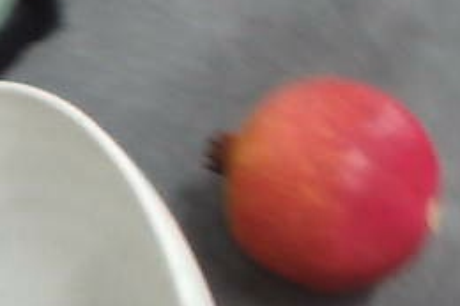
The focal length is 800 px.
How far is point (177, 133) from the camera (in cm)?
37.5
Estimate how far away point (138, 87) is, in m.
0.397
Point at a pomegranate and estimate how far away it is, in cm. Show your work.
Position in the image: (331, 168)
Endpoints: (240, 243), (420, 123)
Apparent size = sqrt((420 - 240)^2 + (243 - 123)^2) = 216 px
Real size ≈ 7.7 cm
Distance = focal length * real size / apparent size = 800 * 7.7 / 216 = 28.5 cm
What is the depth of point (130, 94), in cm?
39.3
